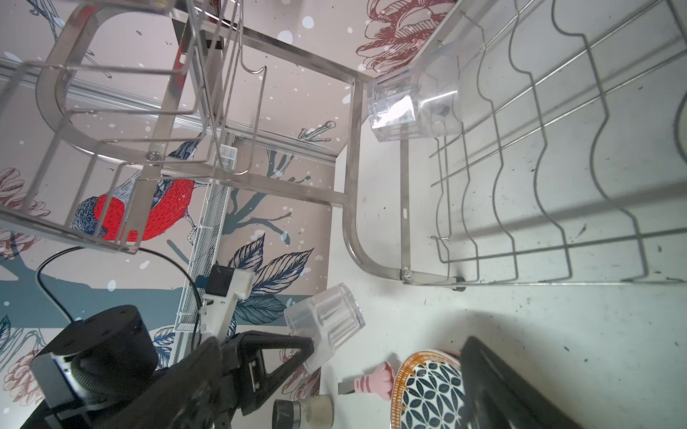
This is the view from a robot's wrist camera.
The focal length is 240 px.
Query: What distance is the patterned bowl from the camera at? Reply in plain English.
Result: The camera is separated from the patterned bowl by 10.8 inches.
